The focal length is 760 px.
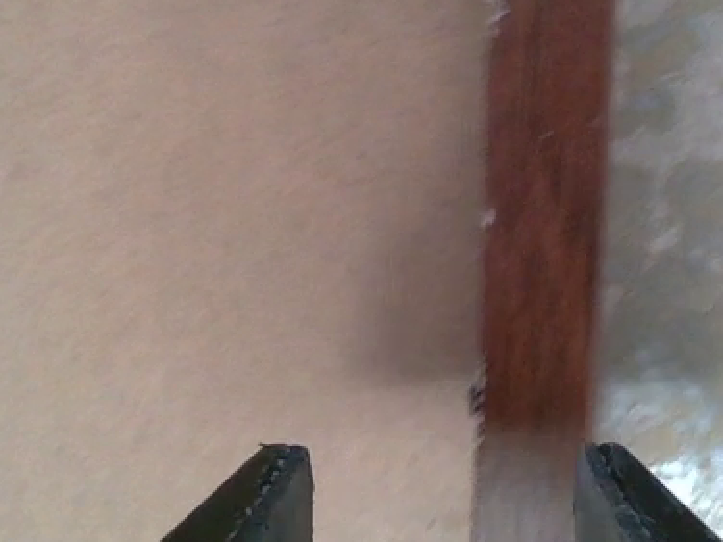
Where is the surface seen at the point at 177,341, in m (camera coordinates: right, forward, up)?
(-0.031, 0.135, -0.012)

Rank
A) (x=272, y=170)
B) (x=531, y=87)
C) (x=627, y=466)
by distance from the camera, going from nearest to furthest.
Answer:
(x=627, y=466)
(x=531, y=87)
(x=272, y=170)

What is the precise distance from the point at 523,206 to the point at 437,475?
47 millimetres

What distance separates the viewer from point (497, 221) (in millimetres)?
110

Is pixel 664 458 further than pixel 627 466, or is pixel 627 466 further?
pixel 664 458

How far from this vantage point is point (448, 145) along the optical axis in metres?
0.113

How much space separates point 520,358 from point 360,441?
3.1 centimetres

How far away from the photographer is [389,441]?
0.125 meters

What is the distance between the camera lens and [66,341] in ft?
0.473

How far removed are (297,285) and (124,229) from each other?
0.116 feet

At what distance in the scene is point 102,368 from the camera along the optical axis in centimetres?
14.1

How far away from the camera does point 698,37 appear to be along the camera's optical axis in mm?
96

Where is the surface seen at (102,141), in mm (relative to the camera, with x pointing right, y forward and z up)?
(-45, 136, 23)

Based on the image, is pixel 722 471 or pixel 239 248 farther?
pixel 239 248

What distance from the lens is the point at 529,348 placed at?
112 millimetres

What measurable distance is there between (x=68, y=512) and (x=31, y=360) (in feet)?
0.095

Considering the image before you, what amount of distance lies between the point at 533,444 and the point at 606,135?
48 millimetres

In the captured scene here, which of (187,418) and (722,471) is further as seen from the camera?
(187,418)

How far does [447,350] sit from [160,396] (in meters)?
0.053

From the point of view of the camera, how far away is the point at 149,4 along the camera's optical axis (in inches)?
4.99

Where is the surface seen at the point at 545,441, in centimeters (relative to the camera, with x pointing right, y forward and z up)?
(2.8, 11.4, -2.6)

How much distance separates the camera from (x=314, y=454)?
13.0 centimetres

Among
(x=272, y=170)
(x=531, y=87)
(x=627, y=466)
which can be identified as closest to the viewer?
(x=627, y=466)
